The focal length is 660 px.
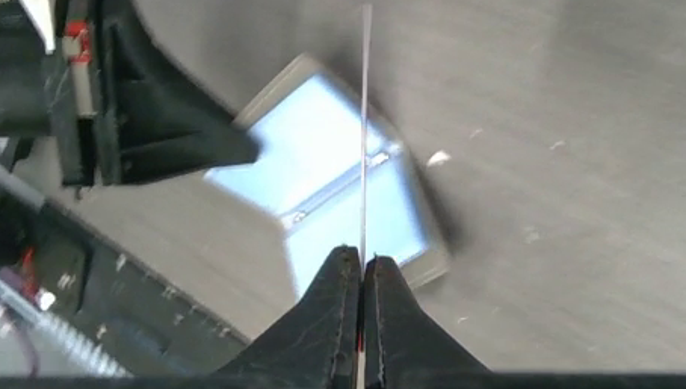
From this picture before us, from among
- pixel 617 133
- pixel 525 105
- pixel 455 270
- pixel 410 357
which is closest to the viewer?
pixel 410 357

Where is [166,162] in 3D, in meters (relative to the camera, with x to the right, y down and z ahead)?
(-0.096, -0.018, 0.365)

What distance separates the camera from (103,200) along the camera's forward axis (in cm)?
54.4

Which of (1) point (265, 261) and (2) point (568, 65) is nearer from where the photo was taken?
(2) point (568, 65)

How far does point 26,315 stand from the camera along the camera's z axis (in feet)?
2.10

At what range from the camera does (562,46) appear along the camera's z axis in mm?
320

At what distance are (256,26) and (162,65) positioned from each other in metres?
0.10

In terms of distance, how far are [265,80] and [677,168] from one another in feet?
0.82

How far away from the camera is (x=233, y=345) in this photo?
0.50m

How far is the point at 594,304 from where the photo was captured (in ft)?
1.12

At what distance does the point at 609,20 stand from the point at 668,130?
6.0cm

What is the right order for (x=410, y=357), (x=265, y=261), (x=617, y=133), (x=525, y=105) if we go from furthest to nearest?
1. (x=265, y=261)
2. (x=525, y=105)
3. (x=617, y=133)
4. (x=410, y=357)

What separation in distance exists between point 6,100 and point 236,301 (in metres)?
0.23

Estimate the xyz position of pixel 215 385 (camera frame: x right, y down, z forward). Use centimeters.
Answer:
(-0.7, 1.0, 3.4)

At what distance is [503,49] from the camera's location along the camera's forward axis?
1.104 feet

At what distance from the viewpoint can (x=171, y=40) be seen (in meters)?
0.46

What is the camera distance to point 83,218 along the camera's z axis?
0.56m

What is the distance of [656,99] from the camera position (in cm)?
30.2

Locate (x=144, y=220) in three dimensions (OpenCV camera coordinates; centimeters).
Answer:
(-15.5, 2.0, 52.1)

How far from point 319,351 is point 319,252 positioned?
1.066 ft

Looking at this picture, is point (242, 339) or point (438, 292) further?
point (242, 339)

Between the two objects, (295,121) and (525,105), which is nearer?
(525,105)

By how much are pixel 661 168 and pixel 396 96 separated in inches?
5.80
